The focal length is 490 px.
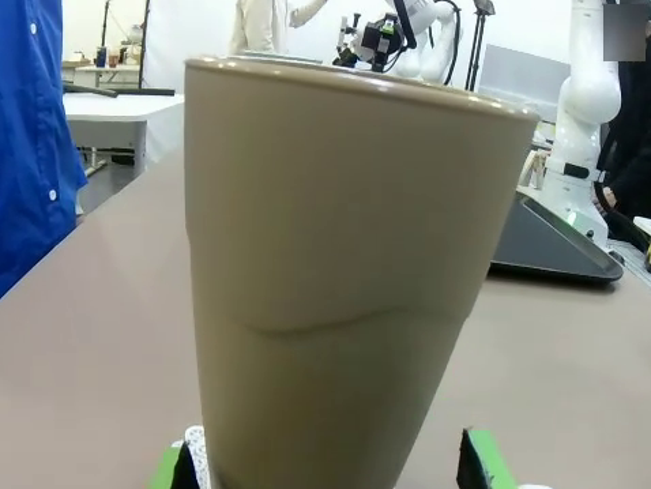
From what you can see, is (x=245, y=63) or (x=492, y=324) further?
(x=492, y=324)

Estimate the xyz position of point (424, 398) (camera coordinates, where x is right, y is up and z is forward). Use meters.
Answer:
(0.026, -0.040, 0.122)

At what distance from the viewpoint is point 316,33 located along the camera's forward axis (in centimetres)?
300.7

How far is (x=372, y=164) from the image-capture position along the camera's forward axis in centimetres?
8.5

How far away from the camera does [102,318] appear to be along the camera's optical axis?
0.289 meters

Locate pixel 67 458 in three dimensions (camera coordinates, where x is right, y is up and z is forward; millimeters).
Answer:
(-113, -90, 180)

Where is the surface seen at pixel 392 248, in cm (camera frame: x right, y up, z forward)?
(1.3, -0.1, 9.3)

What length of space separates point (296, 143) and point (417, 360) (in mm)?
57

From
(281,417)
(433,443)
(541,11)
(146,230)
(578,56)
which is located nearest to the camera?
(281,417)

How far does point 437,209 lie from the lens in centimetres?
9.1

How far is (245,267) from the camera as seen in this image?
0.329 feet

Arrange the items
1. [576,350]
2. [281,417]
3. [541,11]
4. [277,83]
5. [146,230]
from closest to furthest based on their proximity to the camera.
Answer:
1. [277,83]
2. [281,417]
3. [576,350]
4. [146,230]
5. [541,11]

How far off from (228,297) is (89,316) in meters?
0.227

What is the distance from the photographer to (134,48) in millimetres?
3364

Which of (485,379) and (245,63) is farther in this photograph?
(485,379)

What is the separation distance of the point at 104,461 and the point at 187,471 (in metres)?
0.078

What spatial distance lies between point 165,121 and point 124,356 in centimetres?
100.5

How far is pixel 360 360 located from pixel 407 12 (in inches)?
42.70

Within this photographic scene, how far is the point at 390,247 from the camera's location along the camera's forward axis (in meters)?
0.093

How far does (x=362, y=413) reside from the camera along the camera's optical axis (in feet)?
0.368

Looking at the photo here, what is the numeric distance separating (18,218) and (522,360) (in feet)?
1.792

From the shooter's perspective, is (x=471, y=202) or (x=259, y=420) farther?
(x=259, y=420)

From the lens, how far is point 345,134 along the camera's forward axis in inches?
3.29
